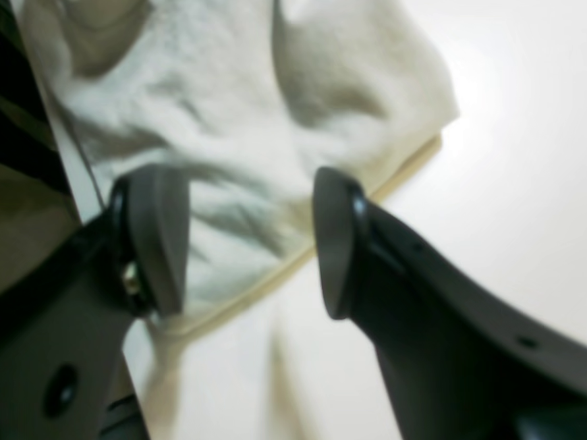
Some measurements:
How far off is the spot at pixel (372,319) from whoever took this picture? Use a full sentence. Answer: The range from the camera to the spot at pixel (372,319) is 8.7 centimetres.
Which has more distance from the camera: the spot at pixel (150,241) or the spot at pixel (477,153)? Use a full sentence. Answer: Of the two, the spot at pixel (477,153) and the spot at pixel (150,241), the farther is the spot at pixel (477,153).
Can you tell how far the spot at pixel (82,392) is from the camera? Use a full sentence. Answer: The z-distance from the camera to the spot at pixel (82,392) is 6.6 centimetres.
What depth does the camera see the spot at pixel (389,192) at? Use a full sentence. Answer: The estimated depth of the spot at pixel (389,192) from the camera is 17.6 centimetres.
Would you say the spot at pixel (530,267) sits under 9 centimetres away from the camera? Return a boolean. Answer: false
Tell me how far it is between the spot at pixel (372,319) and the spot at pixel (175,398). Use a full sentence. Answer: The 3D distance between the spot at pixel (372,319) and the spot at pixel (175,398) comes to 12.7 centimetres.
